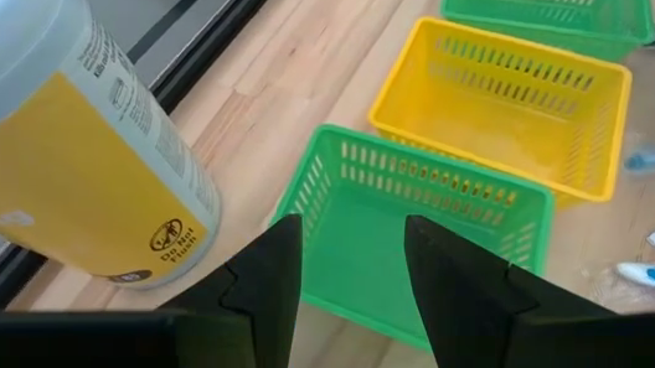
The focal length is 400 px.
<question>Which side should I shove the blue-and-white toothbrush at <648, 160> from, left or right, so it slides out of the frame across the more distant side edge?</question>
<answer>right</answer>
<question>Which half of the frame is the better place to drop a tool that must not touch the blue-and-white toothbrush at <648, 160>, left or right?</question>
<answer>left</answer>
